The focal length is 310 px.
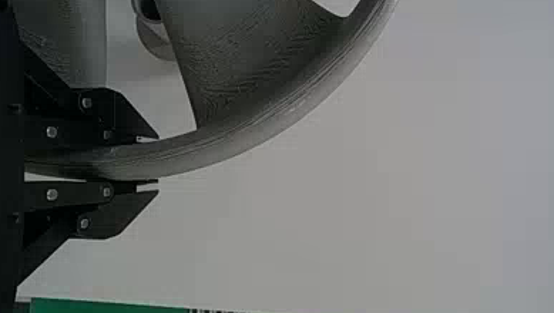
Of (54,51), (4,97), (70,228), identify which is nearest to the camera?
(4,97)

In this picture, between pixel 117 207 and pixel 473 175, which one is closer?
pixel 117 207

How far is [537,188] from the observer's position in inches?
13.37

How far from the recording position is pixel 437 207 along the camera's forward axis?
34.1 cm

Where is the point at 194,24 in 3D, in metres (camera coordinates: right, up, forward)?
(-0.038, 0.060, 0.142)

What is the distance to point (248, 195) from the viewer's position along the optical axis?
34.4 cm

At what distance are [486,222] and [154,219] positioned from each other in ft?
1.23

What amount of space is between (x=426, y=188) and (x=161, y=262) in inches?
12.22

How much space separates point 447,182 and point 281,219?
19.2 centimetres

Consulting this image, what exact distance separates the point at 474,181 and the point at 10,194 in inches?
15.47

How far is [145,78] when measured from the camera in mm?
345

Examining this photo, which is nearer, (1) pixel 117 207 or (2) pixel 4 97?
(2) pixel 4 97

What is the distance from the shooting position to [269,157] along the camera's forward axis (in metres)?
0.34

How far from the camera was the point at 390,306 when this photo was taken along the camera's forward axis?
34.2cm

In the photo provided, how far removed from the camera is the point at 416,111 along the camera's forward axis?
0.34 meters

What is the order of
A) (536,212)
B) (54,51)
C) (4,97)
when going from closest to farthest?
(4,97), (54,51), (536,212)

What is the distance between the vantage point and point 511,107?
340mm

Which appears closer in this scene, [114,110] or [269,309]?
[114,110]

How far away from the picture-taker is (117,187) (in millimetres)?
127

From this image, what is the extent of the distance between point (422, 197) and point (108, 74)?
0.38m

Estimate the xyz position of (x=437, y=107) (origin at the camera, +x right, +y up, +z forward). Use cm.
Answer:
(18.1, 5.5, 34.2)

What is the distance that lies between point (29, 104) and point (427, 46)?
14.25 inches

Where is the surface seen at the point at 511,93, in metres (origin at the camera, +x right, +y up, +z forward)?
(0.265, 0.072, 0.340)
